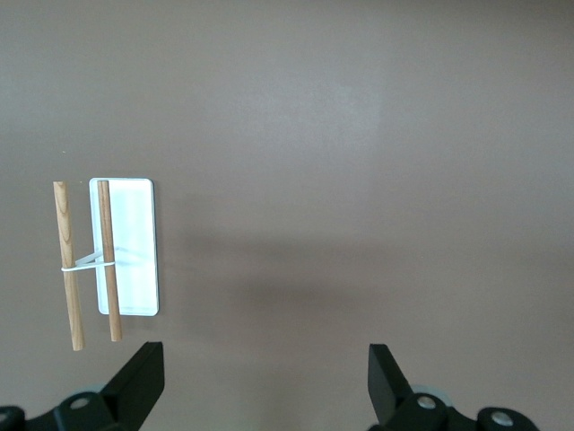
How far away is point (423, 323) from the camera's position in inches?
23.07

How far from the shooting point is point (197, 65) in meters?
0.536

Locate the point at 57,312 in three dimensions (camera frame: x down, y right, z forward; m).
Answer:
(0.166, -0.413, 0.614)

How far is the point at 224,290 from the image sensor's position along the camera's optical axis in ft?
1.945

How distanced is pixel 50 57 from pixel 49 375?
55.4 centimetres

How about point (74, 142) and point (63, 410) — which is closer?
point (63, 410)

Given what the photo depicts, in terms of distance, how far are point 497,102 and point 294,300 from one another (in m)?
0.445

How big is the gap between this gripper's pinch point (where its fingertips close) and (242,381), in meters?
0.513

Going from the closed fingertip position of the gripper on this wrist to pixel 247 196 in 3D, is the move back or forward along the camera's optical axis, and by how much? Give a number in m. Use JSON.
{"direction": "forward", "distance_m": 0.401}

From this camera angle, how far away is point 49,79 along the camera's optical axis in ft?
1.803

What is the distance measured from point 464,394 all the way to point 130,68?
2.557ft

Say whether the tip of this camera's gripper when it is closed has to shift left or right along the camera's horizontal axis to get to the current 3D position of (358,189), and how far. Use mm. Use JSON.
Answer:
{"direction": "right", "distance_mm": 120}

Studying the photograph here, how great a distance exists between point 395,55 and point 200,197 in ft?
1.230

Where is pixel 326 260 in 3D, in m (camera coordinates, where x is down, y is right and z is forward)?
(0.068, 0.060, 0.576)

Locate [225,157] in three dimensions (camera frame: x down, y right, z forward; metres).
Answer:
(-0.099, -0.103, 0.557)

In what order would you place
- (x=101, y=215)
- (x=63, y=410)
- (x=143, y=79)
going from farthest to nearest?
(x=143, y=79), (x=101, y=215), (x=63, y=410)

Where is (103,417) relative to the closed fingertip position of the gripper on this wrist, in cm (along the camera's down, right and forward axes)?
(-0.7, -4.1, -6.9)

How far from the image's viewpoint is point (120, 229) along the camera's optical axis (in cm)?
58.2

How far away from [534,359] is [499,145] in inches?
14.54

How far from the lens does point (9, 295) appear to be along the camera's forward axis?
2.009ft

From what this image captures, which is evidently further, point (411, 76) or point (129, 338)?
point (129, 338)

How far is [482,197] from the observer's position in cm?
54.8

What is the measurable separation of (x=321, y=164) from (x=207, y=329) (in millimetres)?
343

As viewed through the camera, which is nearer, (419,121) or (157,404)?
(419,121)

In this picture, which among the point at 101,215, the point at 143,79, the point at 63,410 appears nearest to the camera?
the point at 63,410

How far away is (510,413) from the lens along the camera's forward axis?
9.5 centimetres

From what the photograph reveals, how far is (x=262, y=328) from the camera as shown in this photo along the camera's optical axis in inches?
23.65
